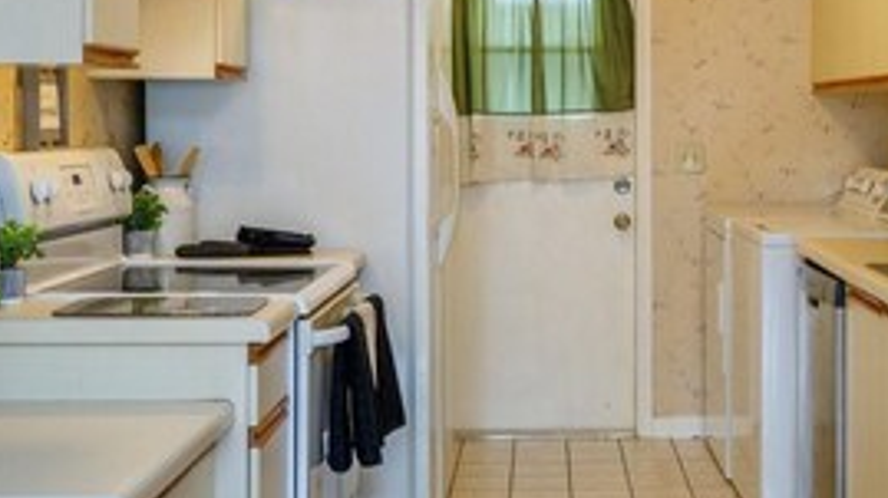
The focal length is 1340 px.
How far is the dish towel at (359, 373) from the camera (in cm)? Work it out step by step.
Opposite edges: (373, 294), (364, 467)
Actual size ≈ 37.9 cm
Size in the image = √((373 - 364)² + (467 - 294)²) = 173 px
Depth = focal length · actual size / size in the image = 1340 · 37.9 / 173 = 293.6 cm
